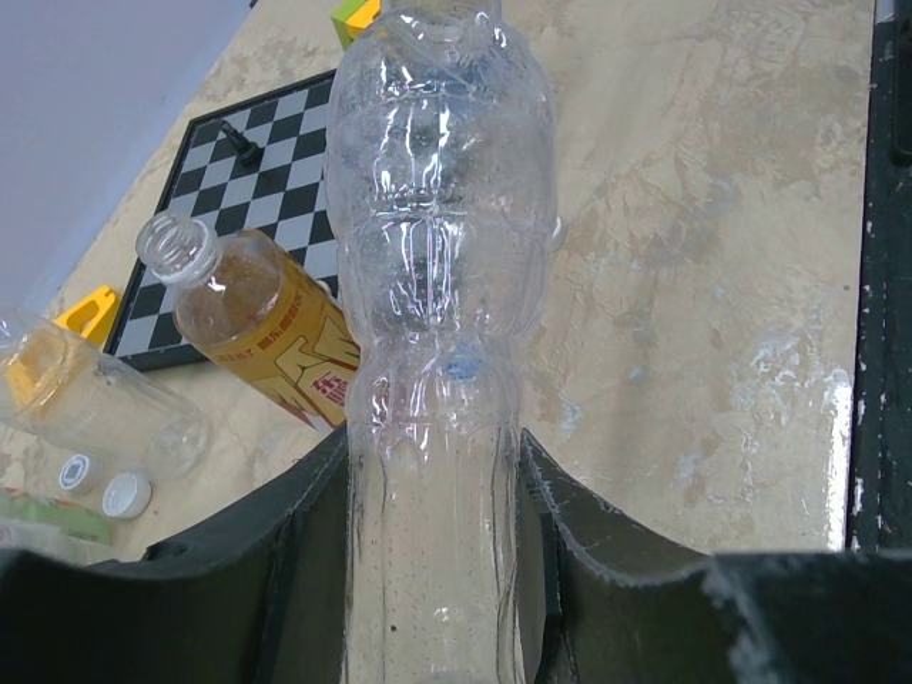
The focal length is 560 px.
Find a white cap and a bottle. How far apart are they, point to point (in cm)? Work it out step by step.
White cap: at (128, 492), depth ≈ 39.5 cm
Bottle: at (248, 307), depth ≈ 24.7 cm
Offset across the image ≈ 19.0 cm
Depth offset = 39.5 - 24.7 = 14.8 cm
Total distance = √(offset across the image² + depth offset²) = √(19.0² + 14.8²) = 24.1 cm
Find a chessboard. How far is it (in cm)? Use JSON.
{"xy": [274, 195], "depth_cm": 48.9}
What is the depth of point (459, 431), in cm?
10.2
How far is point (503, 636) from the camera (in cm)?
10.0
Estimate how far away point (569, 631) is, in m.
0.072
